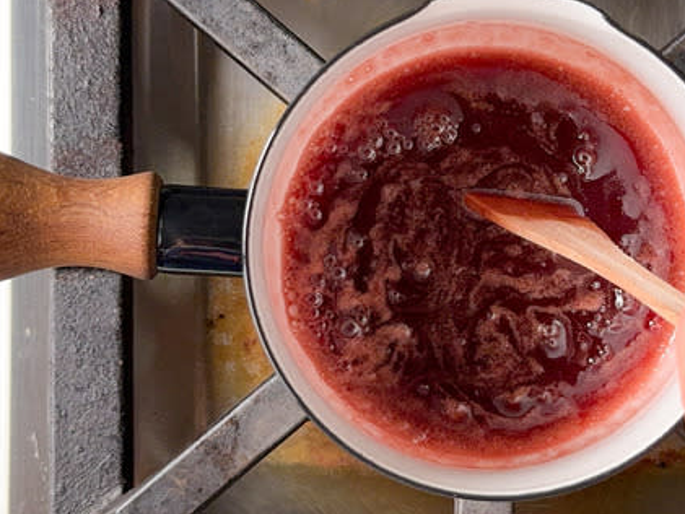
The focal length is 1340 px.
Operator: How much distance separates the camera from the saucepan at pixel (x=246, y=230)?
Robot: 369 mm from the camera.
